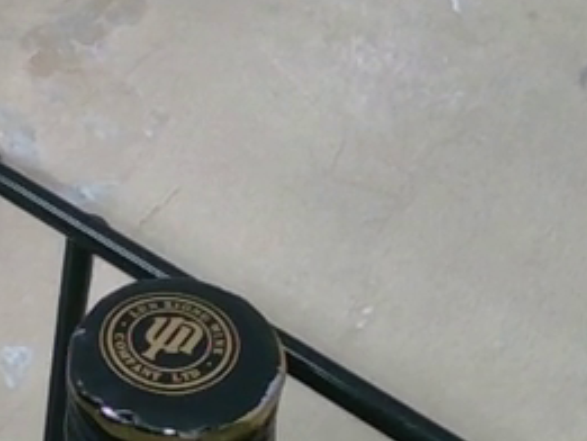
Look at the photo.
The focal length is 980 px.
- Point to the cap.
= (174, 356)
- The spot at (262, 131) — depth? Measure in millimeters. Number only.
= 376
- Find out if the spot at (68, 176) is farther than 800 millimetres from the camera
= no
